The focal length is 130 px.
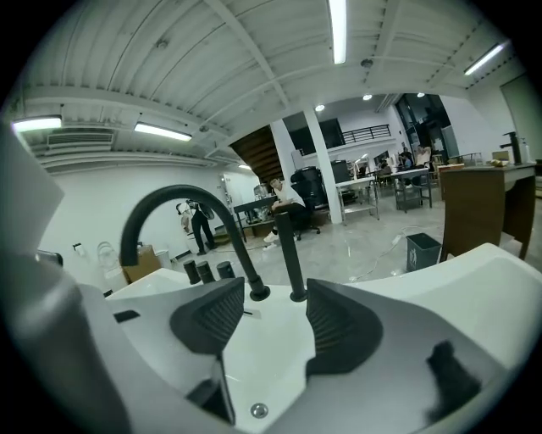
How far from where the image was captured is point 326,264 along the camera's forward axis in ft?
4.437

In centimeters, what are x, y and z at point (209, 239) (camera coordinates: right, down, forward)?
(-163.2, 59.8, 306.7)

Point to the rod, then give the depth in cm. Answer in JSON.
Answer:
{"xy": [292, 252], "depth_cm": 24.9}

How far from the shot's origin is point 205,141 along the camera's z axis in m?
3.139

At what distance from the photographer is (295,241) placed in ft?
7.474

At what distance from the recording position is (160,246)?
2558 mm

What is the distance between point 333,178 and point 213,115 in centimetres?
270.6

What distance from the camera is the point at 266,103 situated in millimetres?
2347

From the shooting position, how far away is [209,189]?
169.34 inches

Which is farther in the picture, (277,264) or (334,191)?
(334,191)

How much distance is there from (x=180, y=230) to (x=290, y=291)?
391.0cm

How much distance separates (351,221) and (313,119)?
2349 mm

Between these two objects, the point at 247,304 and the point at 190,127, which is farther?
the point at 190,127

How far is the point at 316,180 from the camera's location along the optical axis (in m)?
2.887

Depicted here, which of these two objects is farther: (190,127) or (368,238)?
(190,127)

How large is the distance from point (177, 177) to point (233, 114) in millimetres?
2413

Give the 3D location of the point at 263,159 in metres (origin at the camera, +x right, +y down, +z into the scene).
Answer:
(-0.322, -1.948, 4.199)

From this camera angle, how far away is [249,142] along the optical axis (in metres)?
3.594

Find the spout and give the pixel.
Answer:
(171, 192)
